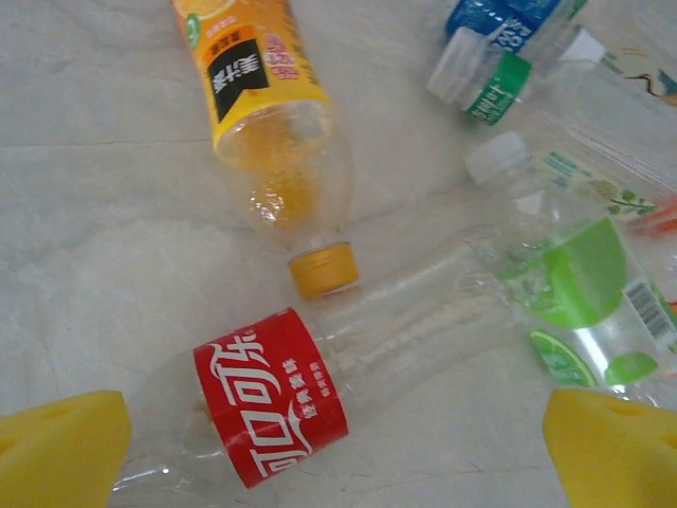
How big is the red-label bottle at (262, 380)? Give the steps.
Physical size ≈ 5.6 cm
Endpoints: (238, 329), (299, 459)
Size in the image = √((299 - 238)² + (459 - 329)²) = 144 px
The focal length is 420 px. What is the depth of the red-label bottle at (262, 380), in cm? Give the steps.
Distance from the camera = focal length × physical size / size in the image = 420 × 5.6 / 144 = 16.3 cm
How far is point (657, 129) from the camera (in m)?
0.238
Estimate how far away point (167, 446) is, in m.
0.197
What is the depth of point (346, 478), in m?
0.209
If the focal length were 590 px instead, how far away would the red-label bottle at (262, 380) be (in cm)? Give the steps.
Distance from the camera = focal length × physical size / size in the image = 590 × 5.6 / 144 = 22.9 cm
